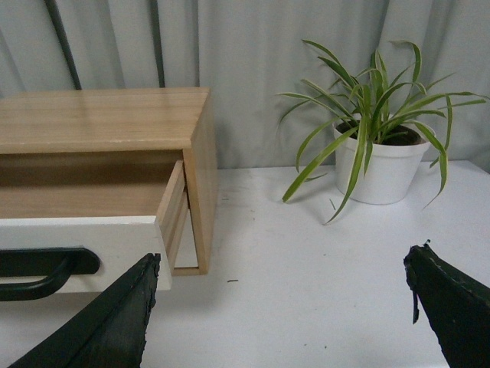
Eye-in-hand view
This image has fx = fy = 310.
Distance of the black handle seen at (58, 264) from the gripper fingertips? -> About 8.5 inches from the black handle seen at (58, 264).
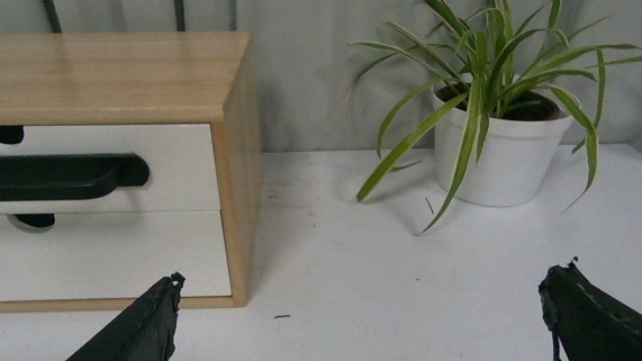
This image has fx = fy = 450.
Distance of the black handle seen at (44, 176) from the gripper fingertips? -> About 12.0 inches from the black handle seen at (44, 176).
